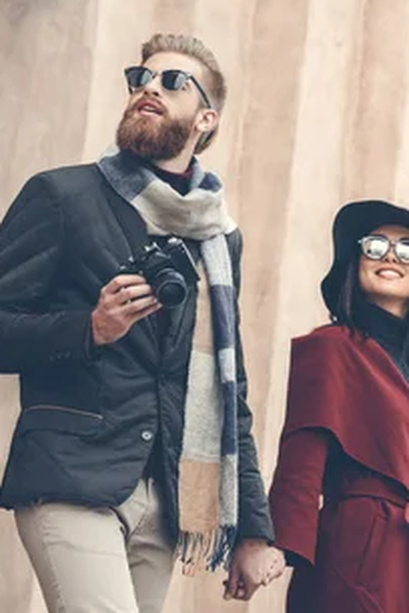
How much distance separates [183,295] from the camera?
9.87 m

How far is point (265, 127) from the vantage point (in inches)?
553

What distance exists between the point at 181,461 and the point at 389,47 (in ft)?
14.8

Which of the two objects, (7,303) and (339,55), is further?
(339,55)

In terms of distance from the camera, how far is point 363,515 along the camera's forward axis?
11.1 metres

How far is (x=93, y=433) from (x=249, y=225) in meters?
3.90

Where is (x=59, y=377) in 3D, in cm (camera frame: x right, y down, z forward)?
(-33, 16, 1015)

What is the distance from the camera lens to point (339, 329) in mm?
11514

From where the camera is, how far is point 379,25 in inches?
576

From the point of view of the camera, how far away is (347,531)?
11108 millimetres

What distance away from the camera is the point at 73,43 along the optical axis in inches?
528

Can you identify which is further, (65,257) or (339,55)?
(339,55)

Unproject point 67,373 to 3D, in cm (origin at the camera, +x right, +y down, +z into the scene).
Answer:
(-31, 15, 1015)

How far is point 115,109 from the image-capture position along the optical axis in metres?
13.4

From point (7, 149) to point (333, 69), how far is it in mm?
1406

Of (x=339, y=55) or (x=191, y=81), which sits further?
(x=339, y=55)

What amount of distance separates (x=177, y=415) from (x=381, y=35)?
14.6ft

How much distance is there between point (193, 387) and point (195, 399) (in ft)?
0.10

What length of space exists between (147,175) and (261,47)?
141 inches

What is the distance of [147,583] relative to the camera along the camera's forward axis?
1046 centimetres

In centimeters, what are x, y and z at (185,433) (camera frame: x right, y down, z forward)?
(-4, 30, 1040)
